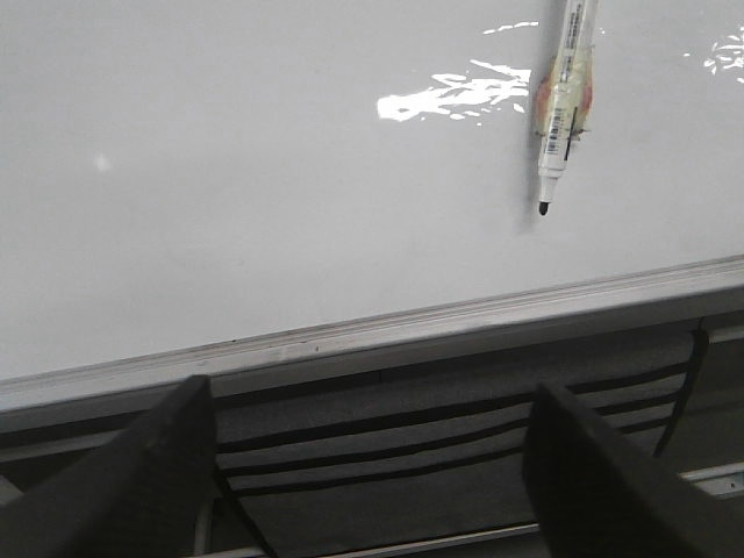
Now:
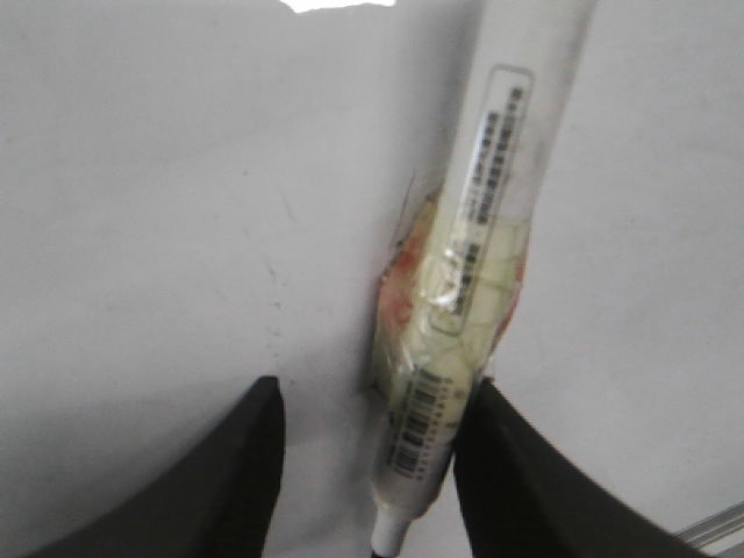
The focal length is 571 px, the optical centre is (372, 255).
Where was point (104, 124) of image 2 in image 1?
[457, 18]
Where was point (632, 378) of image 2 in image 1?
[639, 169]
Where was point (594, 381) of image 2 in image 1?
[620, 166]
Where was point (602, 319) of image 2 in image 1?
[626, 134]
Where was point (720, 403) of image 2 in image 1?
[685, 197]
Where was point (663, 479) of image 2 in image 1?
[655, 235]
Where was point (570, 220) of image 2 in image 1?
[613, 83]
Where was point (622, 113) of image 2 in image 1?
[637, 42]
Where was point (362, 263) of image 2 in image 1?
[529, 81]
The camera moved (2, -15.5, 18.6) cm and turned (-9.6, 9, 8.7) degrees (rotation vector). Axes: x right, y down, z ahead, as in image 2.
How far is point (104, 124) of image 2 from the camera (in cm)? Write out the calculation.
In image 1: (457, 18)
Lens distortion: small
Without the rotation = (457, 18) rotated by (9.6, -9, -8.7) degrees = (323, -106)
Shift in y = -106 - 124 = -230 px
Pixels from centre = -106 - 255 = -361 px
Depth = (focal length * move down - pixels from centre * move ahead) / shift = (571 * (-15.5) - (-361) * 18.6) / (-230) = (-8850.5 - (-6714.6)) / (-230) = -2135.9 / (-230) = 9.3 cm
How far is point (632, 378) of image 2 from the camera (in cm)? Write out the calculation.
In image 1: (639, 169)
Lens distortion: small
Without the rotation = (639, 169) rotated by (9.6, -9, -8.7) degrees = (523, 43)
Shift in y = 43 - 378 = -335 px
Pixels from centre = 43 - 255 = -212 px
Depth = (focal length * move down - pixels from centre * move ahead) / shift = (571 * (-15.5) - (-212) * 18.6) / (-335) = (-8850.5 - (-3943.2)) / (-335) = -4907.3 / (-335) = 14.6 cm
